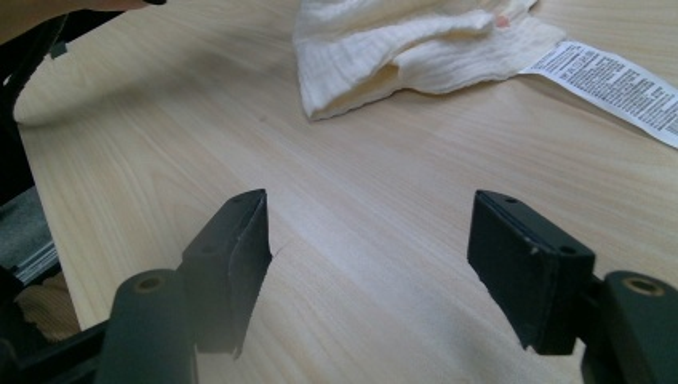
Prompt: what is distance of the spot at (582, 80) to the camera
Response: The spot at (582, 80) sits about 0.187m away.

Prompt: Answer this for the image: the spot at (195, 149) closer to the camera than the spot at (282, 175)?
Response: nope

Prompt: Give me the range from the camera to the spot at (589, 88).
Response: About 0.184m.

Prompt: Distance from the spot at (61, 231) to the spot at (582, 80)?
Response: It's about 0.325m.

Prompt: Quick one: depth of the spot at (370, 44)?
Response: Its depth is about 0.212m.

